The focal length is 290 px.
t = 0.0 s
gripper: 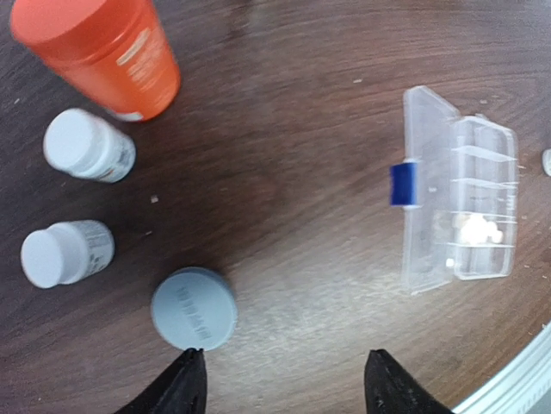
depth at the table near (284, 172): 18.3 centimetres
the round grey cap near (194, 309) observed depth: 15.8 centimetres
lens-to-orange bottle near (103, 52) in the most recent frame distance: 8.4 centimetres
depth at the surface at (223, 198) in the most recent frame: 17.8 centimetres
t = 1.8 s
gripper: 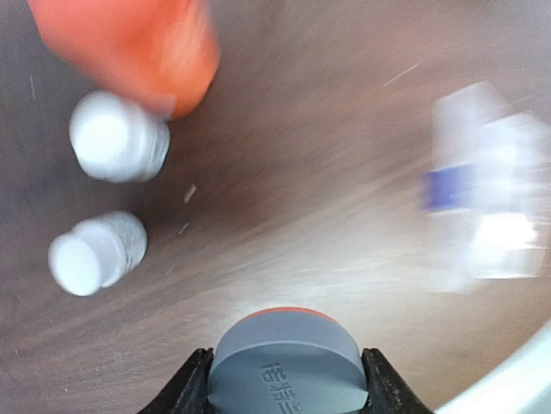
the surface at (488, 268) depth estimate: 21.5 centimetres
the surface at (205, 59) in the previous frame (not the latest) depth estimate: 17.3 centimetres
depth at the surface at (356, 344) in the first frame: 19.3 centimetres
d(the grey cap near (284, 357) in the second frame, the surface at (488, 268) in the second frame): 23.4 centimetres
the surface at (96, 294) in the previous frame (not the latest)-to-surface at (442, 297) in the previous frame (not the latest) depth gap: 3.8 centimetres
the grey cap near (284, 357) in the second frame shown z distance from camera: 7.3 centimetres
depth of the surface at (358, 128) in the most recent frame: 18.5 centimetres
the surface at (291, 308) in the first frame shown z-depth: 18.6 centimetres
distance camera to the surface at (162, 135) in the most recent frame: 16.0 centimetres
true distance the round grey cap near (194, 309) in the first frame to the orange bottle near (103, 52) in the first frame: 13.9 centimetres
